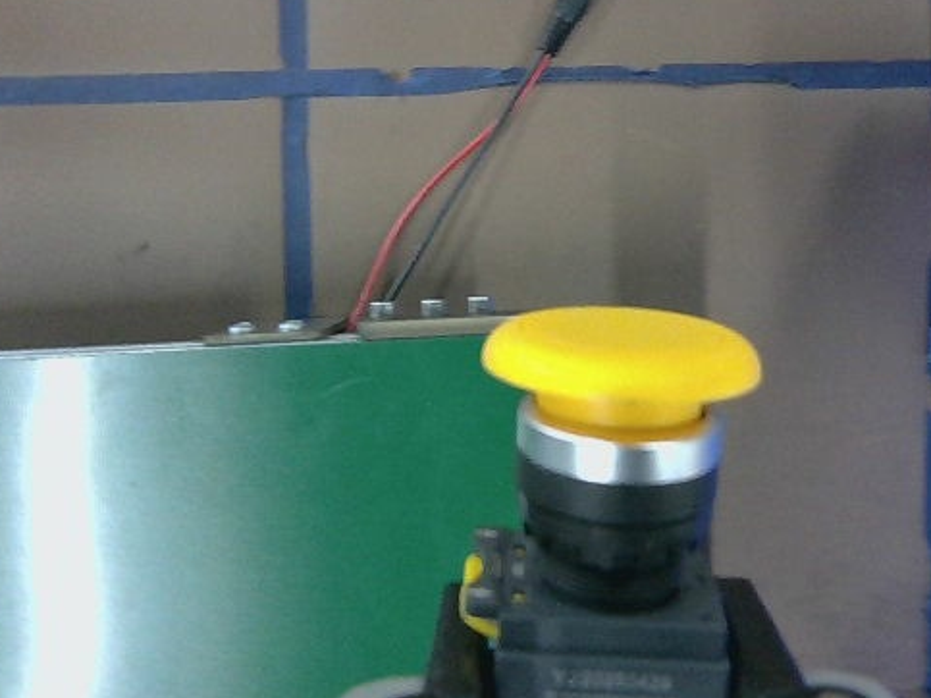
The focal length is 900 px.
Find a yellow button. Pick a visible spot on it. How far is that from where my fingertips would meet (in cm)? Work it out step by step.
Where the fingertips would meet: pixel (596, 635), depth ≈ 16.0 cm
Yellow button: pixel (606, 371), depth ≈ 13.0 cm
Forward = object depth - fingertip depth = 13.0 - 16.0 = -3.0 cm
Right of the fingertips ≈ -0.1 cm
Down from the fingertips ≈ -4.9 cm
Total distance = √(forward² + right² + down²) = √((-3.0)² + (-0.1)² + (-4.9)²) = 5.7 cm
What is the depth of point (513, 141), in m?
0.327
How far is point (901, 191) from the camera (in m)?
0.334
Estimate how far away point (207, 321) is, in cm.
32.8
